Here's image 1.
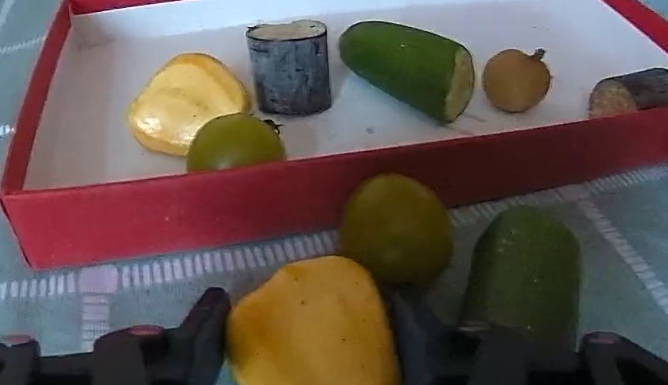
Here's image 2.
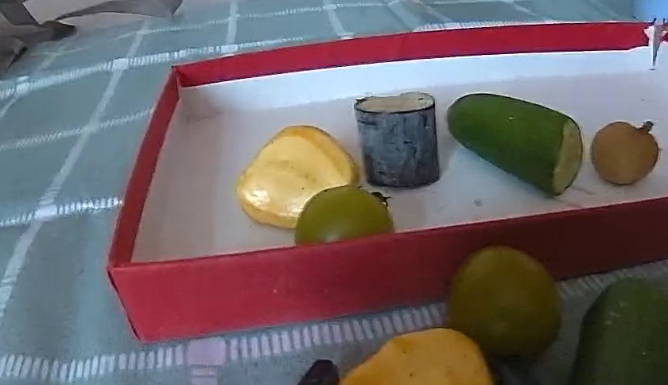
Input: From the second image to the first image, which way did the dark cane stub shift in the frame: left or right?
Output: Left
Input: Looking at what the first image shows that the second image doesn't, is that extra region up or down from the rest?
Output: Down
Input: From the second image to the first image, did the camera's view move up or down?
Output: Down
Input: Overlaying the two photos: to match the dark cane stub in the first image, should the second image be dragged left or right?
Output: Left
